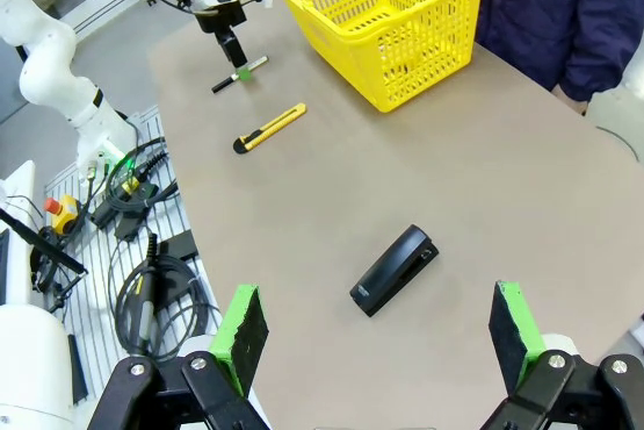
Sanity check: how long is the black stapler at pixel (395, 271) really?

11.3 centimeters

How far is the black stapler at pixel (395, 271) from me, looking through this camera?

46.9 centimeters

